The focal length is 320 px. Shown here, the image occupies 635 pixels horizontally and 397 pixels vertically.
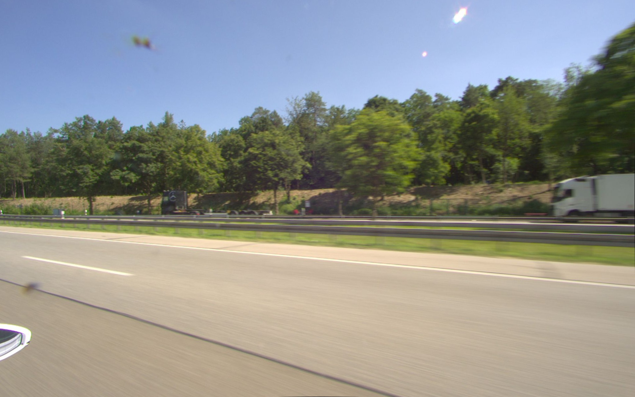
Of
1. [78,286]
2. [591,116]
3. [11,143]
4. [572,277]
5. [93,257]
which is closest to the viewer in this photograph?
[78,286]

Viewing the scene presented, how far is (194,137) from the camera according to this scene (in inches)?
1932

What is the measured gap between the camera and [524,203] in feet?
135

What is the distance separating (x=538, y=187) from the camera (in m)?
43.9

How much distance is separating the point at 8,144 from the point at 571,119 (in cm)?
10227

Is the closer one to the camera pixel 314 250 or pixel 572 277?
pixel 572 277

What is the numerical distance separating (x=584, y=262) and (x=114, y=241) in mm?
17043

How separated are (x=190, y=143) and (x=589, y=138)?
45.9 m

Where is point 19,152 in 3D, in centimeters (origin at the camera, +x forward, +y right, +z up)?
(6816, -6264, 1052)

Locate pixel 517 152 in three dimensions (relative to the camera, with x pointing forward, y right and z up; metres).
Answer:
(58.25, 35.81, 9.04)

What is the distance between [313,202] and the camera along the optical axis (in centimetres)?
5225

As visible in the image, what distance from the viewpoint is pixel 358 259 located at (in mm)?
9203

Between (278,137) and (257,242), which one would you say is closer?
(257,242)

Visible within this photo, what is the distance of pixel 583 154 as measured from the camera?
1551cm

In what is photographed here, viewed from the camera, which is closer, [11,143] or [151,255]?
[151,255]

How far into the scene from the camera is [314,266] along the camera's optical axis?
8.20 metres

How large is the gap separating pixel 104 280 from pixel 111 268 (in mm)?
1353

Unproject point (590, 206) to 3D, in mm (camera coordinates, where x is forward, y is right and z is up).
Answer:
(27603, 23183, -197)

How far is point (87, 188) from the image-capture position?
51.1 metres

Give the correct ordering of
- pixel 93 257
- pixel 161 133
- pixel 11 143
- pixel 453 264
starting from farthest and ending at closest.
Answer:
pixel 11 143 → pixel 161 133 → pixel 93 257 → pixel 453 264

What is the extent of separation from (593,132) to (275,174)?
118ft

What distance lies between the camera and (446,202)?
146 feet

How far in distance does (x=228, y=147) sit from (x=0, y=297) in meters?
51.4
